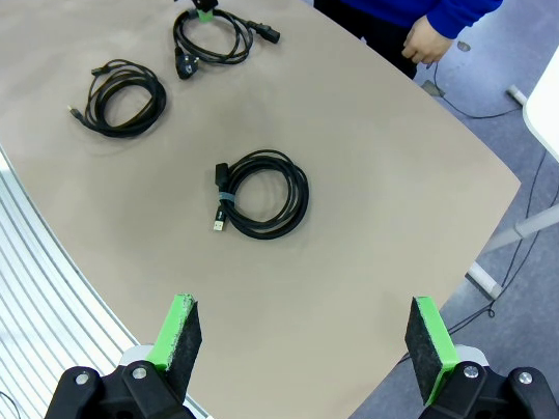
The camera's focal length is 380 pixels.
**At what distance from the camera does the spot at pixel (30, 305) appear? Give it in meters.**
0.601 metres

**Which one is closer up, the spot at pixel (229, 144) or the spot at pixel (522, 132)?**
The spot at pixel (229, 144)

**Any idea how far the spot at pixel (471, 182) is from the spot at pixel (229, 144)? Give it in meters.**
0.390 metres

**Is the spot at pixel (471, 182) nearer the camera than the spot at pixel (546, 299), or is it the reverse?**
The spot at pixel (471, 182)

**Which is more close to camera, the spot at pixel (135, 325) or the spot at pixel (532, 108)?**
The spot at pixel (135, 325)

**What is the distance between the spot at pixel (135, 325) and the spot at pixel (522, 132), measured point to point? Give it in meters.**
1.959 metres

